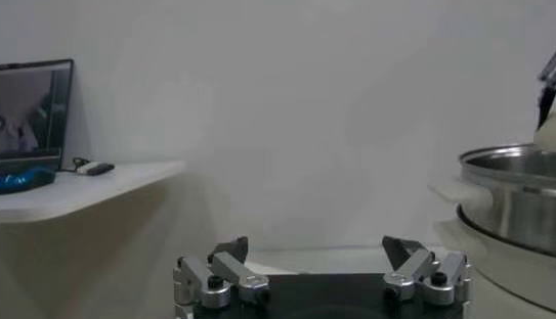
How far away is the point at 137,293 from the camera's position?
2.641 feet

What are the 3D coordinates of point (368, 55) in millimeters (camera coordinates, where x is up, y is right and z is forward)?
(202, 176, 651)

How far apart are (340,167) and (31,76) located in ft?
2.28

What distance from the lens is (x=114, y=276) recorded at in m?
0.81

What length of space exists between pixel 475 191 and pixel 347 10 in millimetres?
447

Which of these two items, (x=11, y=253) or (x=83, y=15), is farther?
(x=11, y=253)

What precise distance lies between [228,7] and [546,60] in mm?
613

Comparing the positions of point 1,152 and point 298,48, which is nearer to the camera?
point 298,48

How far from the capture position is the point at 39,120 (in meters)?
0.73

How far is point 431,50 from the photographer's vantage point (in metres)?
0.63

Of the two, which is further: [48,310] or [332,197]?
[48,310]

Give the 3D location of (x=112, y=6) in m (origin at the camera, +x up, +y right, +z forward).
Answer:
(0.319, -0.346, 0.727)

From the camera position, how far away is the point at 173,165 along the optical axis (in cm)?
68.7

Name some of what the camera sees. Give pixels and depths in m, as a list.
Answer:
- laptop [22, 108]: 0.746 m

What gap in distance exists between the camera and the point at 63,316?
0.84 m

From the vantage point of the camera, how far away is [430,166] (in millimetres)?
657

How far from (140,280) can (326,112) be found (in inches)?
22.64

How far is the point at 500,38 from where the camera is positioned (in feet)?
1.99
